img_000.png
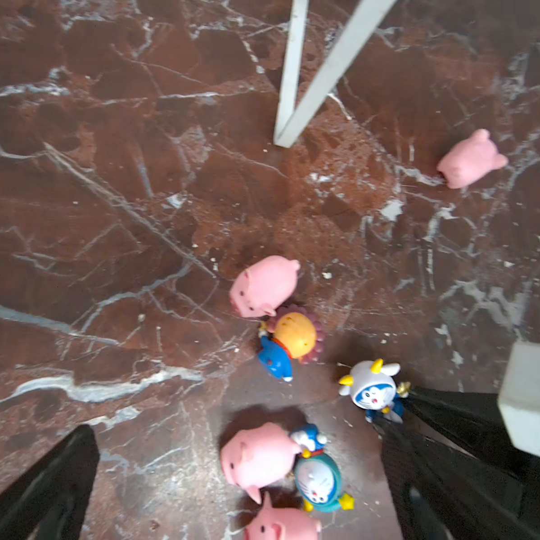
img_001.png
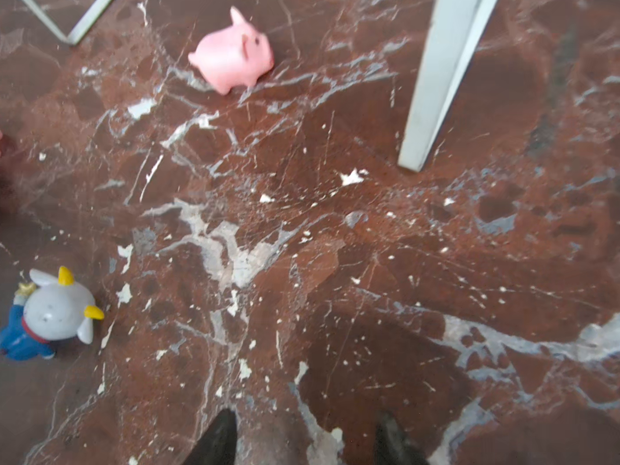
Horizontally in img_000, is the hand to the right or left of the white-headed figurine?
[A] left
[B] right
[A]

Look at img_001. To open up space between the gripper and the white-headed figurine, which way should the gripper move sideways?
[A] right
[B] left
[A]

